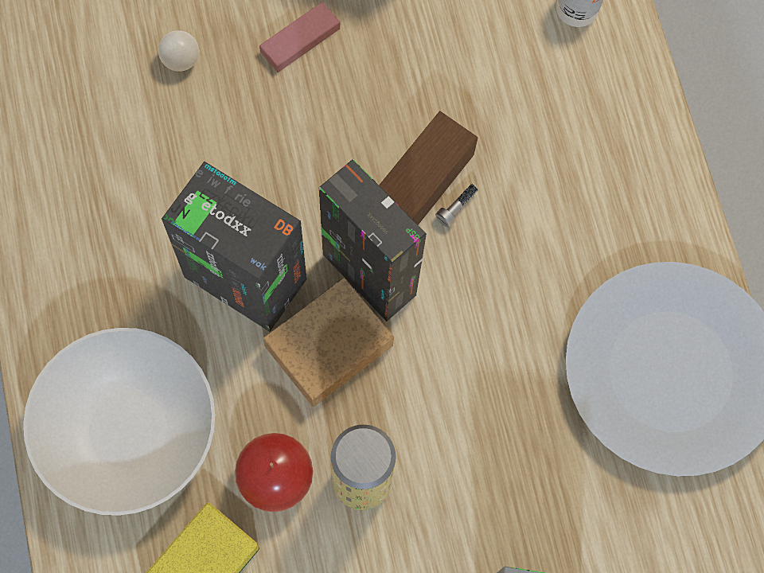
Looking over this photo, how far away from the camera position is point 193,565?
113.8 cm

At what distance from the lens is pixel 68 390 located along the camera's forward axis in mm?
1196

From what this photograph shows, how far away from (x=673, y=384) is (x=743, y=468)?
98 millimetres

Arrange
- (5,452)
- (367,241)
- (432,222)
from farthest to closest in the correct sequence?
(5,452)
(432,222)
(367,241)

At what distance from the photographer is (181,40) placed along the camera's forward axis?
1283 millimetres

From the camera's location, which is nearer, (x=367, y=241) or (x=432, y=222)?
(x=367, y=241)

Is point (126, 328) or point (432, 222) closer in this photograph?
point (126, 328)

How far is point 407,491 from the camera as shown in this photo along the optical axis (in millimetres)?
1196

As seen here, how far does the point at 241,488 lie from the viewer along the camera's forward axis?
3.766 ft

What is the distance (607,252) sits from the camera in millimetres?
1269

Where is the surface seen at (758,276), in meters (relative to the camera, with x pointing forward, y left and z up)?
(2.099, -0.600, 0.016)

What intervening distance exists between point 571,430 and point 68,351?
46.3cm

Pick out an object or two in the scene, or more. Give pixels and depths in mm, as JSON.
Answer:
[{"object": "plate", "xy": [670, 368], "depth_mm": 1232}, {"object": "bolt", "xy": [455, 207], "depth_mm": 1264}]

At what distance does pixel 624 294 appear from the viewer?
4.073ft

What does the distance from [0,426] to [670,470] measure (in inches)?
46.01

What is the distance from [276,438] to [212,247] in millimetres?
183

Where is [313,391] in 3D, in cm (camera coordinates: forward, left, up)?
(118.7, 6.2, -9.4)

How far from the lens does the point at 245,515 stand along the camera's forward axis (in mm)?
1186
